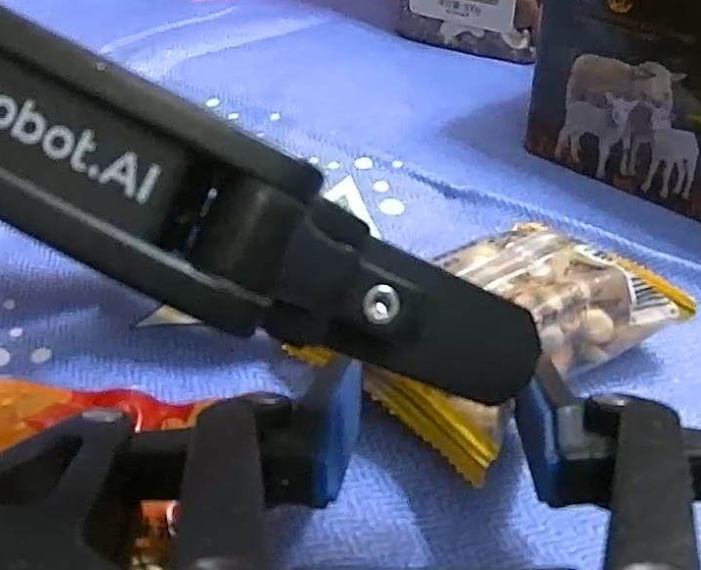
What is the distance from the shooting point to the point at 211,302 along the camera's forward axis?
7.5cm

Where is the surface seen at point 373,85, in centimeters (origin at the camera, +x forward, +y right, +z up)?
(33.8, 1.0, 9.4)

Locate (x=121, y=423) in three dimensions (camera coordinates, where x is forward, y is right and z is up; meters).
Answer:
(0.094, -0.031, -0.019)

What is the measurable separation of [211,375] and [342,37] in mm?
270

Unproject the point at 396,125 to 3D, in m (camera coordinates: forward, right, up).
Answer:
(0.303, 0.019, 0.067)

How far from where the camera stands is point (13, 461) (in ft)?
0.268

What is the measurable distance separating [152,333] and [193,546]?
132 mm

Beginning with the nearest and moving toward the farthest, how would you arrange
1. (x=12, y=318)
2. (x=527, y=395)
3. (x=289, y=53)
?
(x=527, y=395), (x=12, y=318), (x=289, y=53)

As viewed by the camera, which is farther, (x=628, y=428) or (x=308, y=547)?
(x=308, y=547)

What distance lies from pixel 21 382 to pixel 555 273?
0.133 metres

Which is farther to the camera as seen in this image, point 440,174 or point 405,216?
point 440,174

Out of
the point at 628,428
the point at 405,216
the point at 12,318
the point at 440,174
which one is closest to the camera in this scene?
the point at 628,428

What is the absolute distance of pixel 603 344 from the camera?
0.171 meters

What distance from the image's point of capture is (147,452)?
9.2 centimetres

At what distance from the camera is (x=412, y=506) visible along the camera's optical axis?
0.497 ft

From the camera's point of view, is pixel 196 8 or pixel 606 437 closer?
pixel 606 437

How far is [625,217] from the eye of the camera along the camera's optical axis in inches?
9.90

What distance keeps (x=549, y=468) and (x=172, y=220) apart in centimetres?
6.2

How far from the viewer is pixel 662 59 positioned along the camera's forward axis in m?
0.236

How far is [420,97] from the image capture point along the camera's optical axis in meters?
0.333

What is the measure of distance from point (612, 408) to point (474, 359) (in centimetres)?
2.5

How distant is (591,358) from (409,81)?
0.219 meters

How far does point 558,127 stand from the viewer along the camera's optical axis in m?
0.280
